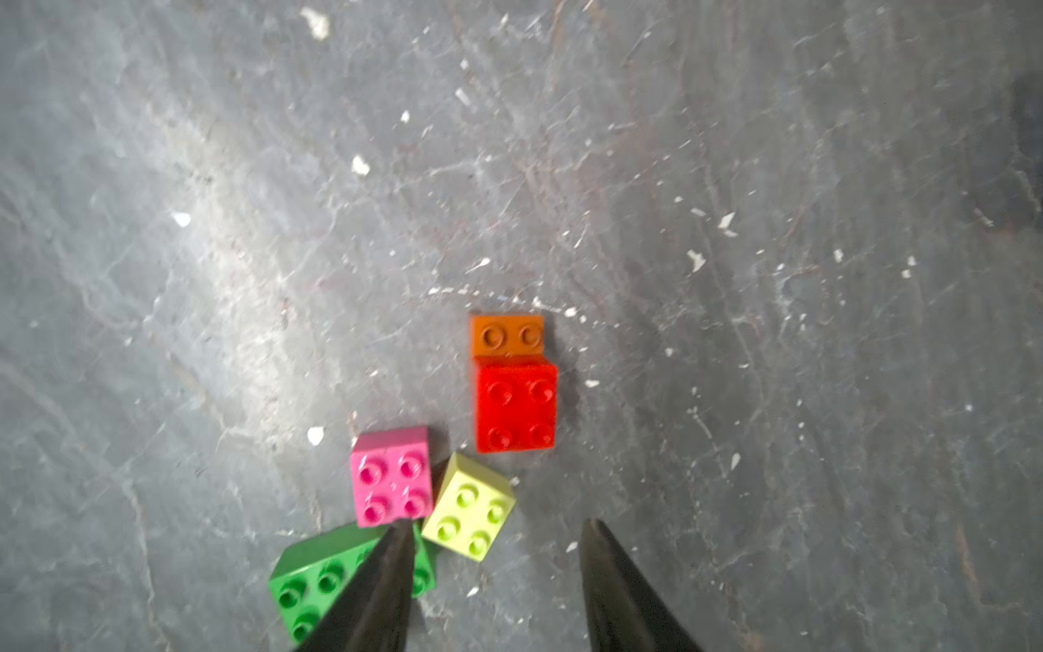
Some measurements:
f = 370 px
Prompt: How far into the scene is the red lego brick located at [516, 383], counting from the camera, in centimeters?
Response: The depth is 14.1 cm.

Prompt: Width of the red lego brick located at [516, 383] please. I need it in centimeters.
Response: Probably around 3.1 cm.

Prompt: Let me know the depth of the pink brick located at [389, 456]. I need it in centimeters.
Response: It's 15.5 cm away.

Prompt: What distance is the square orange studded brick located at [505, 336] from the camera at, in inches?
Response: I'd estimate 6.1 in.

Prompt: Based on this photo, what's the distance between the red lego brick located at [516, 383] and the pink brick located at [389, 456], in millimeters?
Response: I'd say 63 mm.

